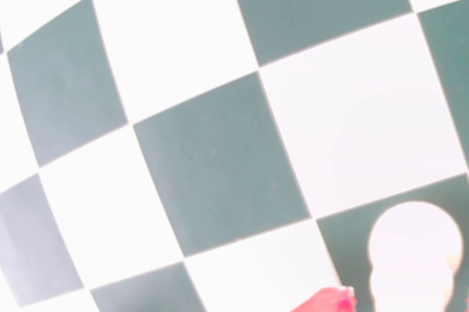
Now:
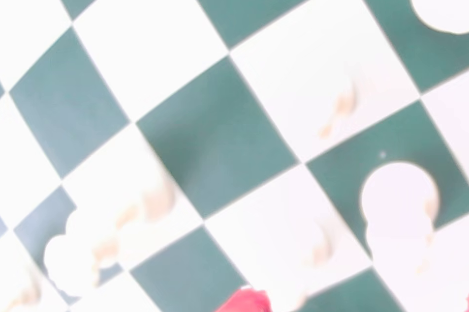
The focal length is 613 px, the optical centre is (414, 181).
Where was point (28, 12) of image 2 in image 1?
[185, 31]
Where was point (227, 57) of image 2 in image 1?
[458, 176]
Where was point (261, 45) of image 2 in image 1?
out of view
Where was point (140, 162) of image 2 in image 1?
[303, 267]
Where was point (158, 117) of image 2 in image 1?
[346, 222]
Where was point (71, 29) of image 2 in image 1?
[247, 76]
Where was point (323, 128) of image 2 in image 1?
out of view
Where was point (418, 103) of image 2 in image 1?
out of view
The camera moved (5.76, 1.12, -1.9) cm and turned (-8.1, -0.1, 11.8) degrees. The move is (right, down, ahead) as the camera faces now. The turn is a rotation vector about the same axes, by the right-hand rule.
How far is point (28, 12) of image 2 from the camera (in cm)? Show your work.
Same point in image 1: (185, 31)
Lens distortion: too large to triangulate
Depth ≈ 14.2 cm
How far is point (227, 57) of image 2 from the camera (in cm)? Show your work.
Same point in image 1: (458, 176)
Lens distortion: too large to triangulate
Depth ≈ 15.3 cm
